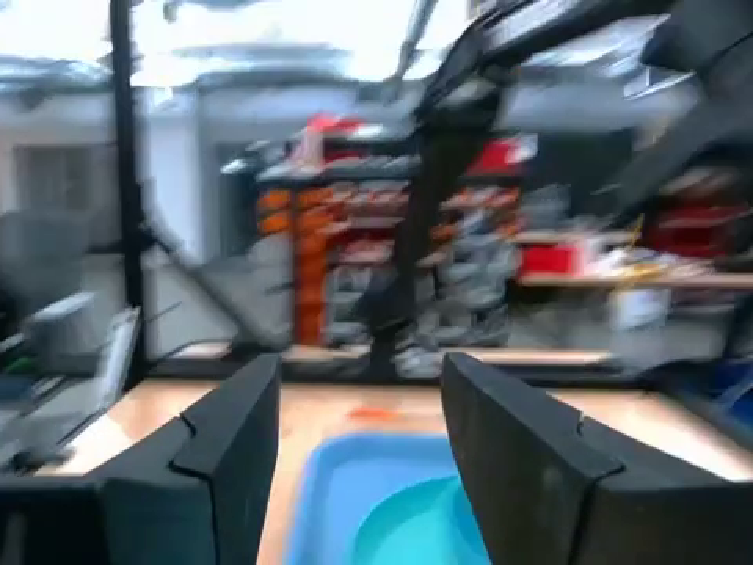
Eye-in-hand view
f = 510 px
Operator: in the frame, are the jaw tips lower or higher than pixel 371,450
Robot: higher
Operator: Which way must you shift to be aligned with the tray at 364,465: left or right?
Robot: right
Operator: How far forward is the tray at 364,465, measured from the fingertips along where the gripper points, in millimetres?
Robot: 320
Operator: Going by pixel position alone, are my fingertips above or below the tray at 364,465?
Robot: above
